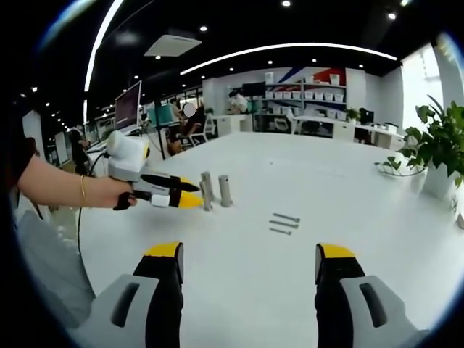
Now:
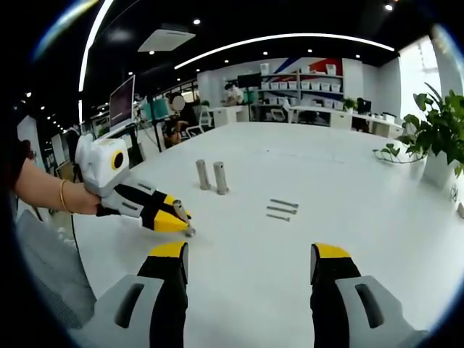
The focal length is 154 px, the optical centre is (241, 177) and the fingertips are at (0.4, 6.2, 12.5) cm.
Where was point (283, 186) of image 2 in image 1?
[285, 200]
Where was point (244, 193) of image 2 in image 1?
[247, 205]
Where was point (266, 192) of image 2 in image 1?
[268, 204]
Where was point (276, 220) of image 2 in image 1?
[278, 234]
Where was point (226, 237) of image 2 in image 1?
[229, 249]
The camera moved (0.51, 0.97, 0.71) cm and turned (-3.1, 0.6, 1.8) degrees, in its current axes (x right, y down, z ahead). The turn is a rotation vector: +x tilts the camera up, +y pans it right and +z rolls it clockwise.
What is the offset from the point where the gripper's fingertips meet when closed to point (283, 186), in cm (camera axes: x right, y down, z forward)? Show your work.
In image 1: (285, 200)
Lens distortion: small
Corrected for the turn = (285, 200) rotated by (3.1, -0.6, -1.8) degrees = (284, 190)
Shift in y = 190 - 186 = 4 px, too small to triangulate
Depth ≈ 31.2 cm
Right of the camera ≈ 8.6 cm
Down from the camera ≈ 2.0 cm
From the fingertips = (right, down, depth) - fingertips = (8.6, 2.0, 31.2) - (0.4, 6.2, 12.5) = (8.2, -4.2, 18.7) cm
Between the fingers? no
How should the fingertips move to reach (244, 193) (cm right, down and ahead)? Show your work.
In image 1: (247, 205)
Lens distortion: small
Corrected for the turn = (247, 205) rotated by (3.1, -0.6, -1.8) degrees = (246, 196)
Shift in y = 196 - 193 = 3 px, too small to triangulate
Depth ≈ 30.4 cm
Right of the camera = (x - centre x) × depth / focal length = (244 - 241) × 30.4 / 154 = 0.6 cm
Down from the camera = (y - centre y) × depth / focal length = (193 - 177) × 30.4 / 154 = 3.2 cm
From the fingertips = (right, down, depth) - fingertips = (0.6, 3.2, 30.4) - (0.4, 6.2, 12.5) = (0.2, -3.0, 17.9) cm
Between the fingers? no
